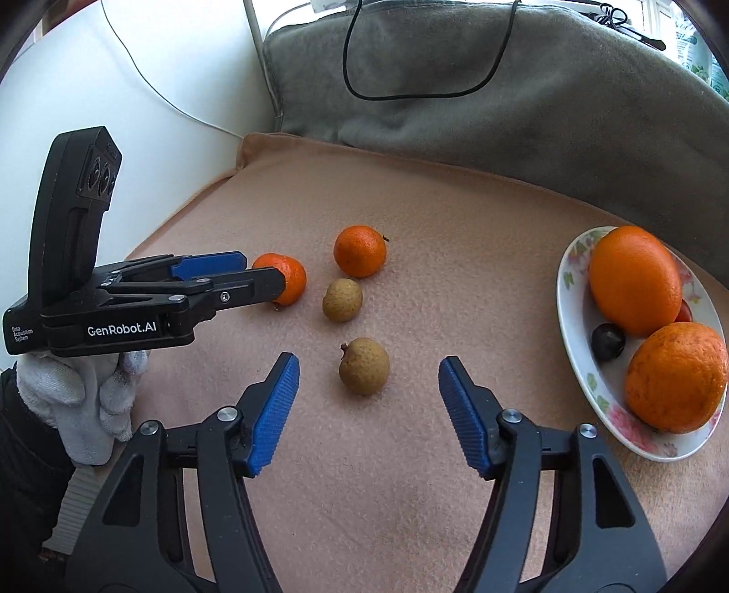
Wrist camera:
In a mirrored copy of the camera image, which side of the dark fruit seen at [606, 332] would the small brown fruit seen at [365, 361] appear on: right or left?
right
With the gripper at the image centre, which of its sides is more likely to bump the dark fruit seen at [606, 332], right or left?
right
